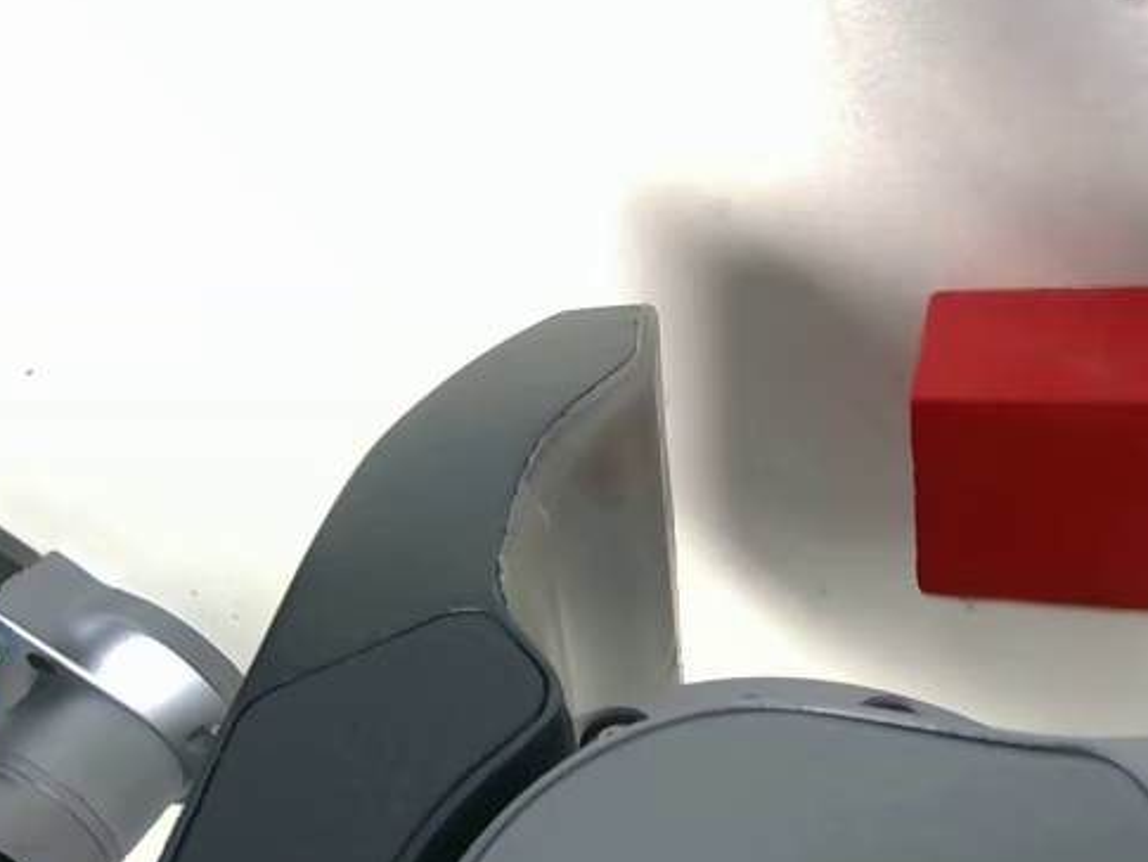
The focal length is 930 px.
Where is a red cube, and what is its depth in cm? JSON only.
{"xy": [1052, 406], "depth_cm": 13.3}
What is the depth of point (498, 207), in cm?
19.7
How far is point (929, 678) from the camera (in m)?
0.23
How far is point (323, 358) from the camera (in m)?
0.24
